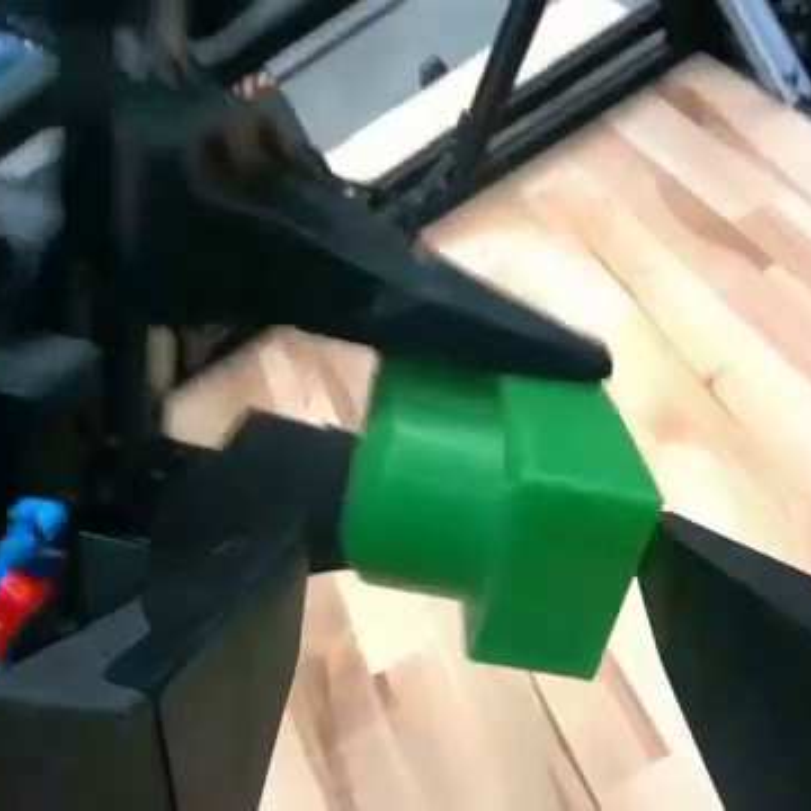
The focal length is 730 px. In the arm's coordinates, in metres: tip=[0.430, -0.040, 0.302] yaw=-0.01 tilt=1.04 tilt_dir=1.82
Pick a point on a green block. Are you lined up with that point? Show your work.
Green block: at (505, 519)
Where the gripper would land if lowered straight down: (477, 539)
Error right in the picture: about 0.008 m
Error up in the picture: about -0.005 m (measured in the arm's xy plane; from this camera angle, the point appears above the landing spot)
Picture right, in the arm's axes = (cos(yaw), sin(yaw)) = (cos(-0.01), sin(-0.01)) = (1.000, -0.010)
Picture up, in the arm's axes = (-sin(yaw), cos(yaw)) = (0.010, 1.000)
Move = error right * picture right + error up * picture up = 0.008 * (1.000, -0.010) + (-0.005) * (0.010, 1.000) = (0.008, -0.005) m
Goal = tip + move = (0.430, -0.040) + (0.008, -0.005) = (0.438, -0.045) m
Distance to move = sqrt(0.008^2 + (-0.005)^2) = 0.009 m
Lined up (within 0.02 m)? 0.009 < 0.02, so yes
